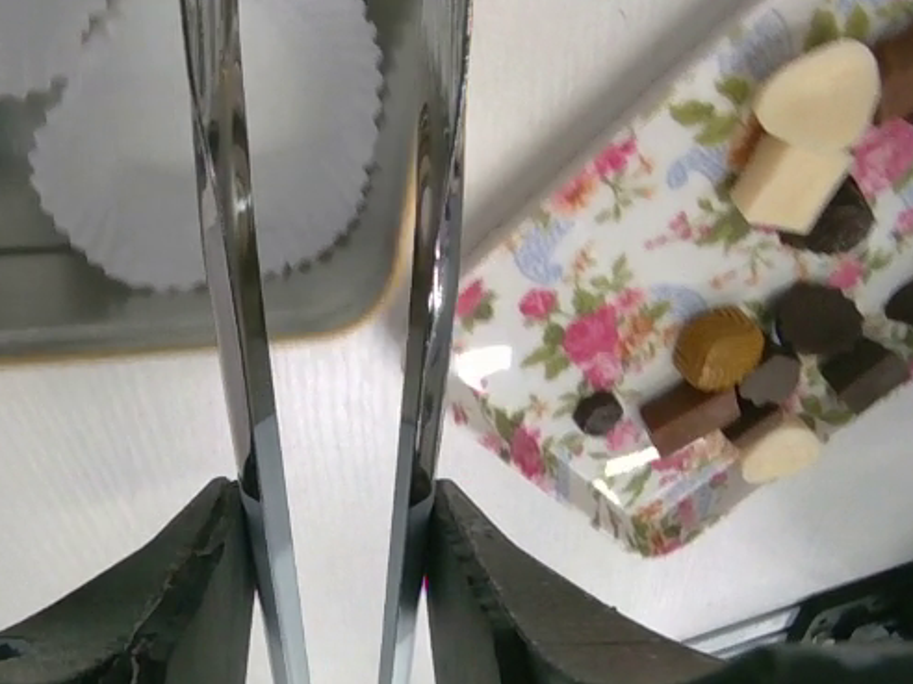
After giving the photo a quarter turn to the right, is the gripper below or above the cream cube at pixel (789, 180)?
Answer: above
Scanning this image right to left, as in Arabic, would you reach the cream cube at pixel (789, 180) after or before the centre?
Answer: before
